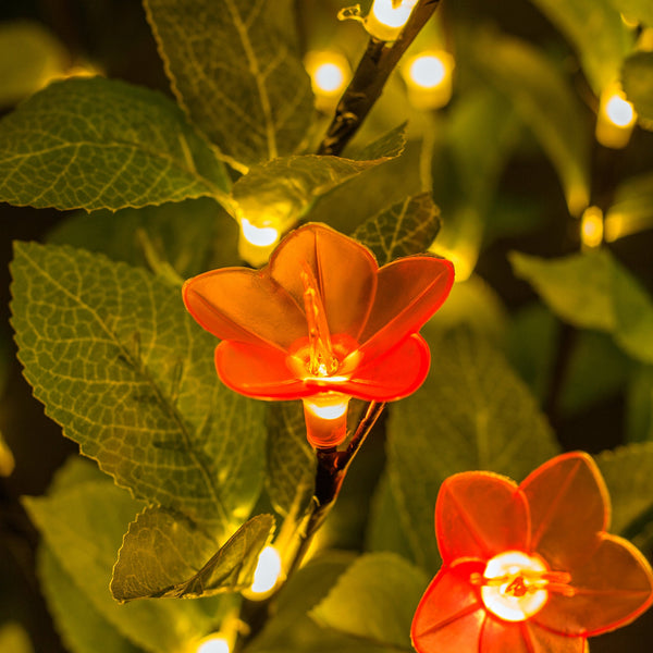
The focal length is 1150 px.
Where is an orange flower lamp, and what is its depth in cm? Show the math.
Position in the image: (322, 325)
Opposite edges: (205, 328), (435, 310)
Size in pixels = √((435 - 205)² + (328 - 310)²) = 231 px
True size ≈ 3.1 cm
Distance = focal length · true size / size in pixels = 1150 · 3.1 / 231 = 15.4 cm
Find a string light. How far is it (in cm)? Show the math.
Position in the image: (615, 119)
Opposite edges: (614, 148), (615, 86)
Size in pixels = √((615 - 614)² + (148 - 86)²) = 62 px
True size ≈ 1.3 cm
Distance = focal length · true size / size in pixels = 1150 · 1.3 / 62 = 24.1 cm
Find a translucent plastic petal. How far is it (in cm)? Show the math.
Position in the image: (245, 307)
Opposite edges: (184, 286), (307, 329)
Size in pixels = √((307 - 184)² + (329 - 286)²) = 130 px
True size ≈ 1.8 cm
Distance = focal length · true size / size in pixels = 1150 · 1.8 / 130 = 15.9 cm
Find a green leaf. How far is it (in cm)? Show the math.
Position in the image: (136, 384)
Opposite edges: (16, 245), (247, 515)
Size in pixels = √((247 - 16)² + (515 - 245)²) = 355 px
True size ≈ 5.2 cm
Distance = focal length · true size / size in pixels = 1150 · 5.2 / 355 = 16.8 cm
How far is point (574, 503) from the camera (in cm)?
17.4
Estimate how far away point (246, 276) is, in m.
0.16
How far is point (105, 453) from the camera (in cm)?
16.5
